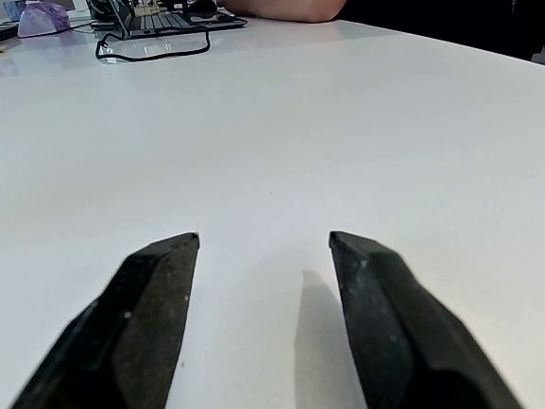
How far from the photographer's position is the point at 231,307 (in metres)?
0.11

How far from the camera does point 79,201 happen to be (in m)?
0.17

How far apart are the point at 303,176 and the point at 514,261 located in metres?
0.11

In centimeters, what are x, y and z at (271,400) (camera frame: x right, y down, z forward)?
(0.0, 5.7, 8.0)

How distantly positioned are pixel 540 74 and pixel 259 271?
38.3 cm

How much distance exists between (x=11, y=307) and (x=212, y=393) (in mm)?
92

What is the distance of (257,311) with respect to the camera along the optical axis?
10.4 cm

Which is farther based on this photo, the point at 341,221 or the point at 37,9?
the point at 37,9

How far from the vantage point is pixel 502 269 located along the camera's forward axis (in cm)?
11.5

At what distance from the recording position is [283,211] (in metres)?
0.15

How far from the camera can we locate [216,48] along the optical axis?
48.4 centimetres

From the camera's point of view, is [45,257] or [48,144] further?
[48,144]

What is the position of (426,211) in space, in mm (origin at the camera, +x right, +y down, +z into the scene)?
(78, 4, 146)

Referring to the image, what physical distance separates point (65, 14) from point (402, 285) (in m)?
1.10

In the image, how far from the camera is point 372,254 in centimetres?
7.2

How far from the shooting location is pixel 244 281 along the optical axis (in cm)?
11.5

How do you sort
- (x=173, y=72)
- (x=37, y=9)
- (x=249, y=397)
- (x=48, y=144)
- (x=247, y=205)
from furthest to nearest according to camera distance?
(x=37, y=9)
(x=173, y=72)
(x=48, y=144)
(x=247, y=205)
(x=249, y=397)

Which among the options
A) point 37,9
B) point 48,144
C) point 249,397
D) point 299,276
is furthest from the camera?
point 37,9

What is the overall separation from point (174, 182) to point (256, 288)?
96 mm

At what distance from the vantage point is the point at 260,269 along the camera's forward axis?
12.0 centimetres

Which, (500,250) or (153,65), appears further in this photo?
(153,65)

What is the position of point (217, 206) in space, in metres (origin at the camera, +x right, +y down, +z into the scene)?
(-0.030, 0.001, 0.157)
